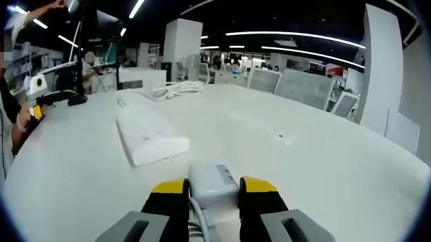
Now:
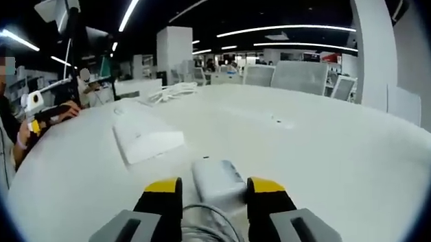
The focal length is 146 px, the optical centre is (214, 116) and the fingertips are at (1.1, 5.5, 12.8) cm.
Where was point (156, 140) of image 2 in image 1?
[163, 145]
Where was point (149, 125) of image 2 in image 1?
[154, 125]
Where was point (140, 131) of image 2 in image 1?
[147, 133]
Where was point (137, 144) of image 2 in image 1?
[144, 147]
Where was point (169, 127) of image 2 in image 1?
[175, 130]
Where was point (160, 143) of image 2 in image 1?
[167, 148]
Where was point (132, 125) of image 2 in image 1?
[136, 122]
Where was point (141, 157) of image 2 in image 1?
[147, 159]
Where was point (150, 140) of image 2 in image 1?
[158, 145]
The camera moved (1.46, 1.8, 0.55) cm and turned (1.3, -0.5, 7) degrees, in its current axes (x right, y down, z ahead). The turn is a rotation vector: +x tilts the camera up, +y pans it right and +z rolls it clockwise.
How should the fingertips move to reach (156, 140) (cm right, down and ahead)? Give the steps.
Same point in image 1: (163, 145)
Lens distortion: too large to triangulate
Estimated depth: about 18.6 cm
Right of the camera: about -8.0 cm
Down from the camera: about 3.2 cm
Offset = (right, down, depth) - fingertips = (-8.0, 3.2, 18.6) - (1.1, 5.5, 12.8) = (-9.1, -2.3, 5.8) cm
Would the fingertips close on that exact spot? no
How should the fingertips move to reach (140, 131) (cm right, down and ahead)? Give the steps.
Same point in image 1: (147, 133)
Lens distortion: small
With the camera's turn undone = (147, 133) rotated by (-1.3, 0.5, -7) degrees = (151, 144)
Disparity in y = 144 - 131 = 13 px
Pixels from centre = 144 - 116 = 28 px
Depth = (focal length * move down - pixels from centre * move ahead) / disparity = (146 * 1.8 - 28 * 0.55) / 13 = (262.8 - 15.4) / 13 = 247.4 / 13 = 19.0 cm
Right of the camera: about -10.7 cm
Down from the camera: about 2.1 cm
Offset = (right, down, depth) - fingertips = (-10.7, 2.1, 19.0) - (1.1, 5.5, 12.8) = (-11.8, -3.4, 6.2) cm
Would the fingertips close on that exact spot? no
